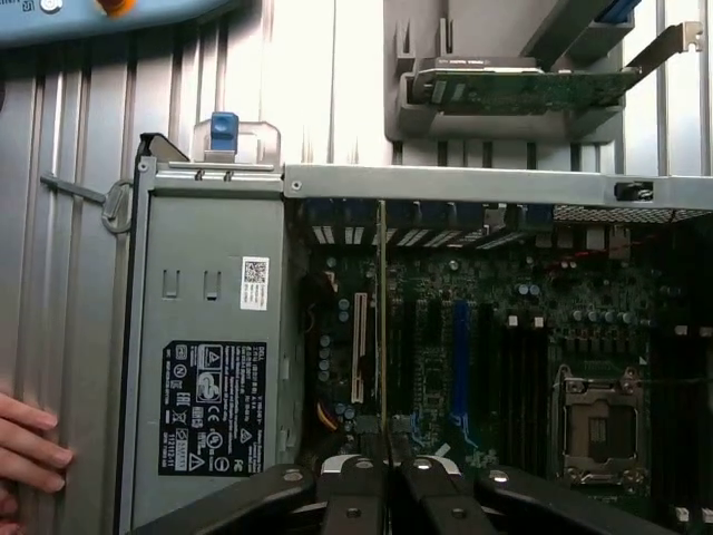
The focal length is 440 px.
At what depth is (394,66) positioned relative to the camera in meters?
0.385

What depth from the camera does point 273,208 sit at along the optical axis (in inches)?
8.50

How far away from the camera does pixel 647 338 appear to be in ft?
1.181

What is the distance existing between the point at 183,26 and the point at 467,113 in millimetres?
264

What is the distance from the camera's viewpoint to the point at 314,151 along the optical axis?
383mm

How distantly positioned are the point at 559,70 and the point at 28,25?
44.4cm

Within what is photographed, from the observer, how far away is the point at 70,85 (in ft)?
1.259

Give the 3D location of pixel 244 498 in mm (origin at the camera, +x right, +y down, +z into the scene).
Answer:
(-21, 43, 82)

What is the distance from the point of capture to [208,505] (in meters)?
0.080

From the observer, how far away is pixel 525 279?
14.27 inches

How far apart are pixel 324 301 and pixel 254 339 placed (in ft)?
0.290

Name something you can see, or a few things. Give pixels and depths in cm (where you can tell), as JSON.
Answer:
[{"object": "motherboard", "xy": [525, 334], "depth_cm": 35.6}, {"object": "ram", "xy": [382, 311]}]

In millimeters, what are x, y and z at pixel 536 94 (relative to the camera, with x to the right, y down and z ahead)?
(138, -137, 333)

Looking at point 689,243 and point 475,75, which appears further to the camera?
point 689,243

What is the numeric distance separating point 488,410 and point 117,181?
1.209ft

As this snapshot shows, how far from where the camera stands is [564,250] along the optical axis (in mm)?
359

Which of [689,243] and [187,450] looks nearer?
[187,450]

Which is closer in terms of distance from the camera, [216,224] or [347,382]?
[216,224]
